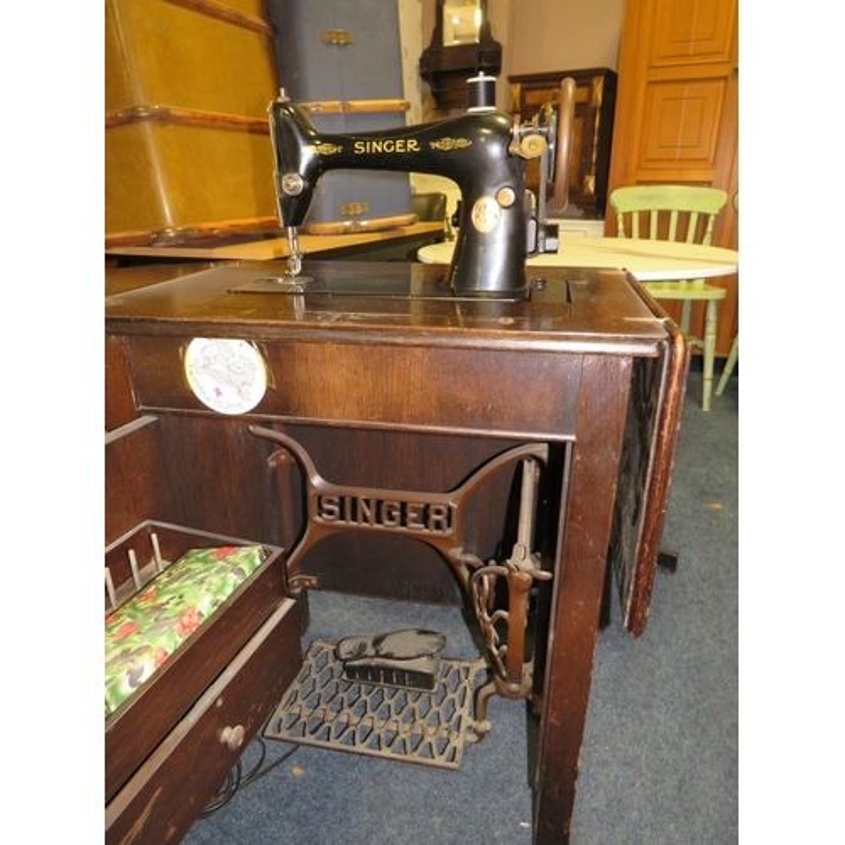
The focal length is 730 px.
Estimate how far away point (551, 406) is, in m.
0.749
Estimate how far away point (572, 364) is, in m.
0.728
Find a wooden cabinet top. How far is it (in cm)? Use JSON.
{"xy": [389, 306], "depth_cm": 85.8}
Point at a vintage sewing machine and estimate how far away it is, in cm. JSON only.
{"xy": [452, 158], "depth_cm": 87.9}
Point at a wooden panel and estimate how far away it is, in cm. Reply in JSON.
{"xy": [387, 386], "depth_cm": 78.1}
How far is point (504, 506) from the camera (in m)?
1.288
